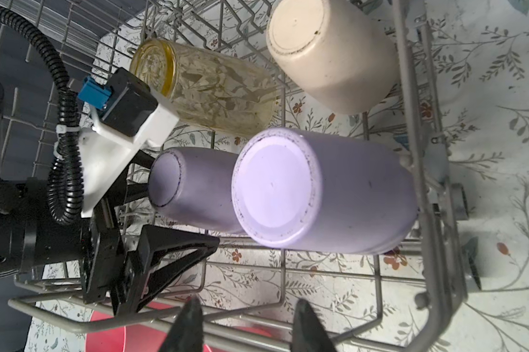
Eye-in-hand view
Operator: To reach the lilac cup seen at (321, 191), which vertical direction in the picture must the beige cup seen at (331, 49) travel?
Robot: Down
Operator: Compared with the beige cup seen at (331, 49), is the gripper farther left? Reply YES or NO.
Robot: YES
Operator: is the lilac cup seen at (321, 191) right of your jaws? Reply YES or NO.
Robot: YES
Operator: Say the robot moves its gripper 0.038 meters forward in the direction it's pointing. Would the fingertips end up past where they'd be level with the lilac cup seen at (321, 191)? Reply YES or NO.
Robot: NO
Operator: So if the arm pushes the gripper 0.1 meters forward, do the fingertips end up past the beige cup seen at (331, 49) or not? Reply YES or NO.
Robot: NO
